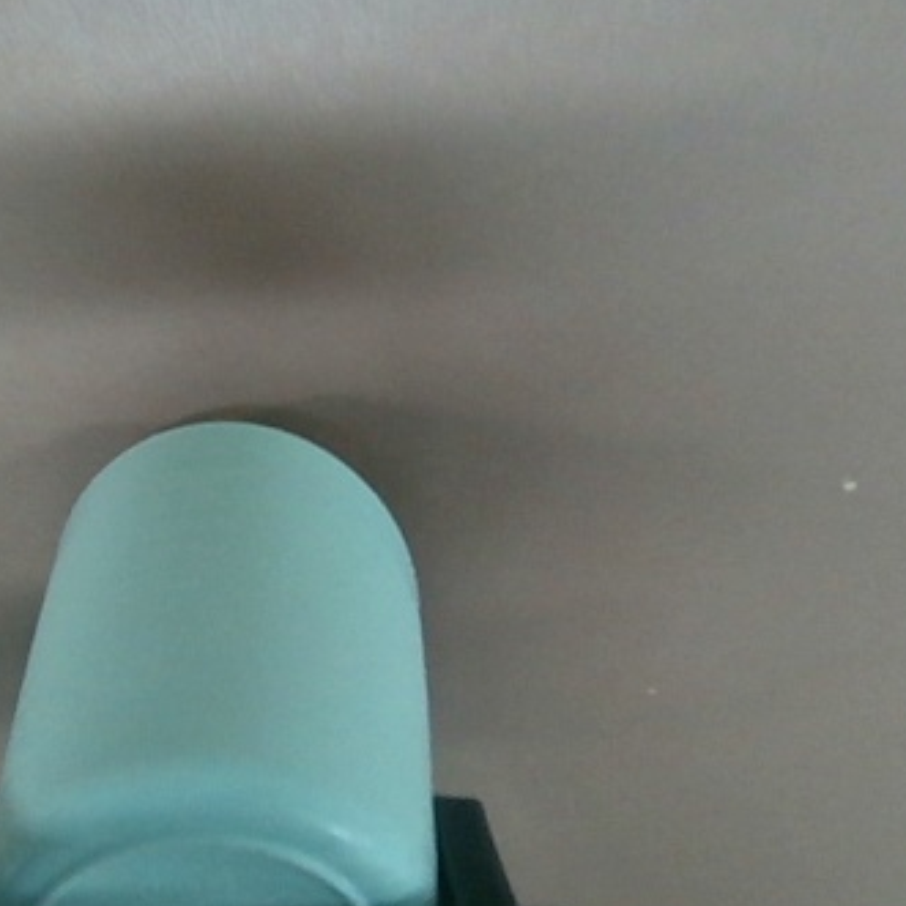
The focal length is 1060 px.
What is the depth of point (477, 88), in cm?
18.2
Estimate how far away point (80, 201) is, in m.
0.188
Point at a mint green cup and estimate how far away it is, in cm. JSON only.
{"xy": [209, 885], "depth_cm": 12.4}
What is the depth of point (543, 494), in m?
0.208
